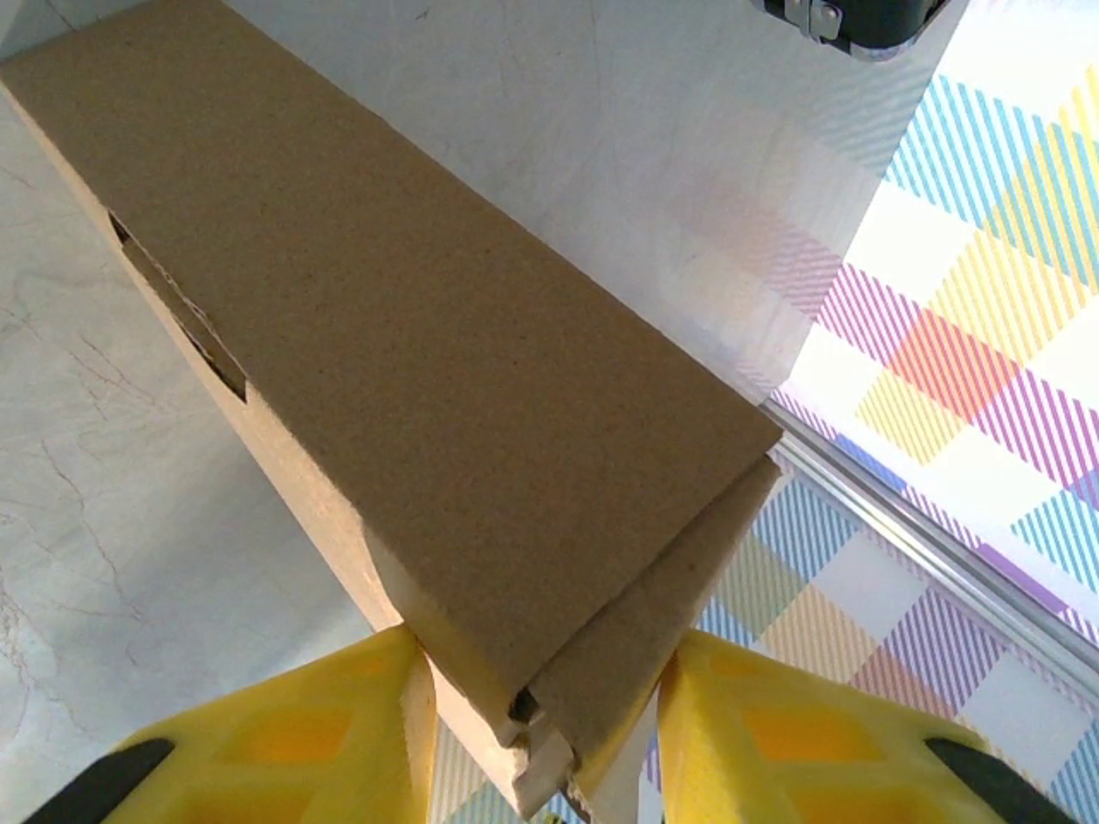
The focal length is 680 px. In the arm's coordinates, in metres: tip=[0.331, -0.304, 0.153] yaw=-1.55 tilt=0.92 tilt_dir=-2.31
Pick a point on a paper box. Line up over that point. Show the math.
Paper box: at (430, 393)
Spot straight below the gripper: (106, 194)
Error right in the picture ≈ 0.010 m
Error up in the picture ≈ 0.025 m (measured in the arm's xy plane; from this camera angle, the point appears below the landing spot)
Picture right, in the arm's axes = (cos(yaw), sin(yaw)) = (cos(-1.55), sin(-1.55)) = (0.021, -1.000)
Picture up, in the arm's axes = (-sin(yaw), cos(yaw)) = (1.000, 0.021)
Move = error right × picture right + error up × picture up = 0.010 × (0.021, -1.000) + 0.025 × (1.000, 0.021) = (0.025, -0.009) m
New position = tip + move = (0.331, -0.304) + (0.025, -0.009) = (0.356, -0.313) m
Distance to move = √(0.025² + (-0.009)²) = 0.027 m
Lined up already (within 0.02 m)? 0.027 ≥ 0.02, so no
